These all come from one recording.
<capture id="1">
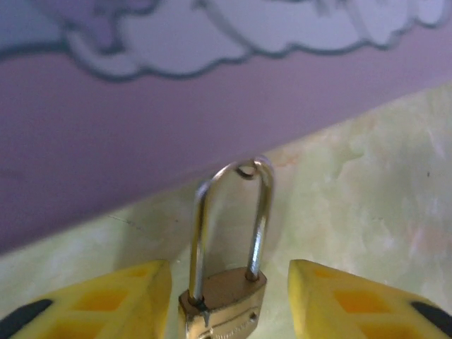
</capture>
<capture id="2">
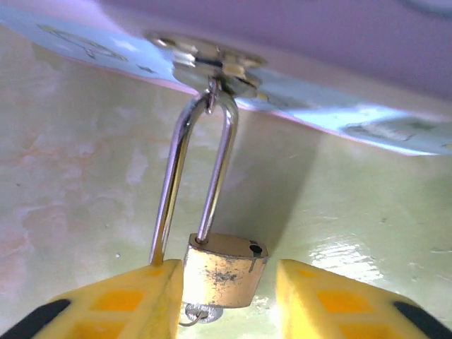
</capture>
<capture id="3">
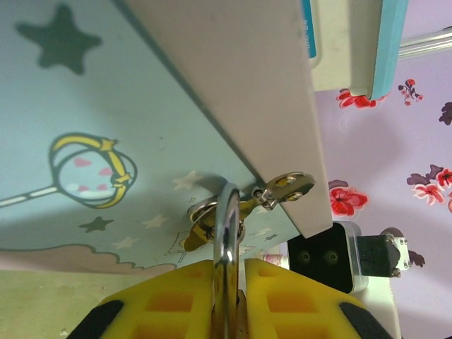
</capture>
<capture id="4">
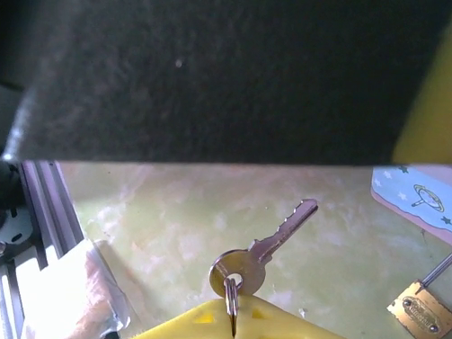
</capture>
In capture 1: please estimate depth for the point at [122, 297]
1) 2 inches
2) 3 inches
2

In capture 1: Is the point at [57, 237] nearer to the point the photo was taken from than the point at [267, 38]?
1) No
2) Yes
1

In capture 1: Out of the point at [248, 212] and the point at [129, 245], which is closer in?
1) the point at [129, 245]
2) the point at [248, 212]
1

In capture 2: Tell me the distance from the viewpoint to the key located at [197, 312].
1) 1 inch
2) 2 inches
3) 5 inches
3

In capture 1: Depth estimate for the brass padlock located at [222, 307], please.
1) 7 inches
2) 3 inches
2

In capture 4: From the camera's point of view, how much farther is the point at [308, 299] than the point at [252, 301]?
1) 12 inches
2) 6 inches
2

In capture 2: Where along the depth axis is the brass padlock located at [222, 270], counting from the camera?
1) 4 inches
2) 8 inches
1

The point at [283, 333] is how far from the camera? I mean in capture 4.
3 inches.

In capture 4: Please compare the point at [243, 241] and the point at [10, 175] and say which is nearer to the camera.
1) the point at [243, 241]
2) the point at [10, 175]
1

